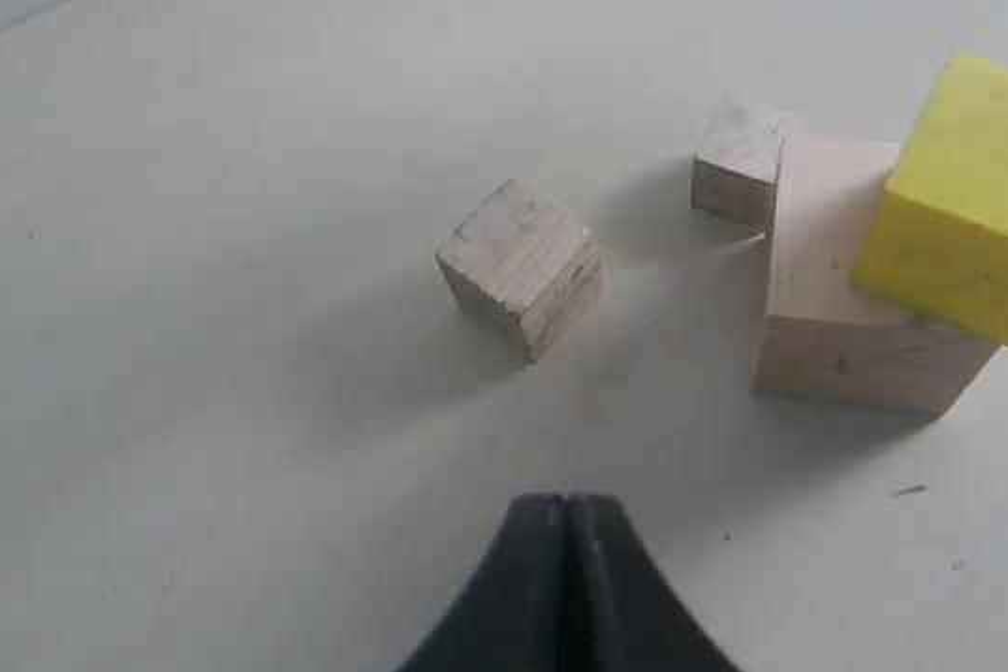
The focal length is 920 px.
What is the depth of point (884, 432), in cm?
38.8
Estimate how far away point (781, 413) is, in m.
0.396
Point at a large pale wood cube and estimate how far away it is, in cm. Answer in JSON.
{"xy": [845, 345], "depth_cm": 34.3}
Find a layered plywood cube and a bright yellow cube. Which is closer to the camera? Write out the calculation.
Layered plywood cube: pixel (519, 264), depth ≈ 38.5 cm
Bright yellow cube: pixel (1005, 181), depth ≈ 27.6 cm
Comparison: 27.6 < 38.5
Answer: bright yellow cube
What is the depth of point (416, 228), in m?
0.456
